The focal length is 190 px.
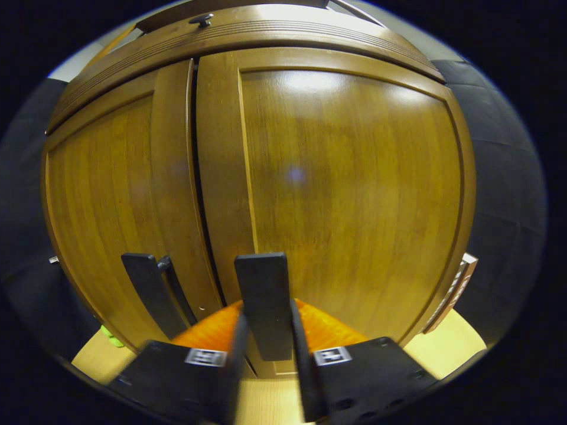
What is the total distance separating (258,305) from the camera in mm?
111

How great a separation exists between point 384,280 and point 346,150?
5.84 inches

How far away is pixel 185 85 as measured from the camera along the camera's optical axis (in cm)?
9.8

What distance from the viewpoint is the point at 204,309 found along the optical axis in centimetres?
14.6

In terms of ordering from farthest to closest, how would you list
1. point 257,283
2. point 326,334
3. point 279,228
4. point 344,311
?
point 344,311 > point 279,228 > point 257,283 > point 326,334

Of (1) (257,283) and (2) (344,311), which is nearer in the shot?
(1) (257,283)

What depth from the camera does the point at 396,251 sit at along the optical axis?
157mm

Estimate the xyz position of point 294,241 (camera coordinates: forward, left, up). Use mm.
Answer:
(146, -9, -25)

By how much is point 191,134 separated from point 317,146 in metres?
0.091

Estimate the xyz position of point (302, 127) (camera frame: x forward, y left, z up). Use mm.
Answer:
(123, -14, 68)

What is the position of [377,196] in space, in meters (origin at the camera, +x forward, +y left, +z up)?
(0.141, -0.077, 0.015)

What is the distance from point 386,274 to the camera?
0.536 ft

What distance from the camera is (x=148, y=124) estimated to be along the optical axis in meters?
0.107

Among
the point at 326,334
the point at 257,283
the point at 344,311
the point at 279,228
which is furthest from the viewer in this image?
the point at 344,311

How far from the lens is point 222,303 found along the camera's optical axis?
0.147 metres

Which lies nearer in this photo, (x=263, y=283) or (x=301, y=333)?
(x=301, y=333)

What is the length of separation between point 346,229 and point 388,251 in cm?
5.5

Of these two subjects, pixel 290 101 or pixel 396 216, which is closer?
pixel 290 101

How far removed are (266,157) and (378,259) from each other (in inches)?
5.50

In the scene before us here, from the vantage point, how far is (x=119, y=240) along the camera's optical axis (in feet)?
0.426

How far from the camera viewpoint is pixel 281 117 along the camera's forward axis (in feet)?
0.394

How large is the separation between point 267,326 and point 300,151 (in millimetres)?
145

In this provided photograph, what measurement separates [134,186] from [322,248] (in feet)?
0.550
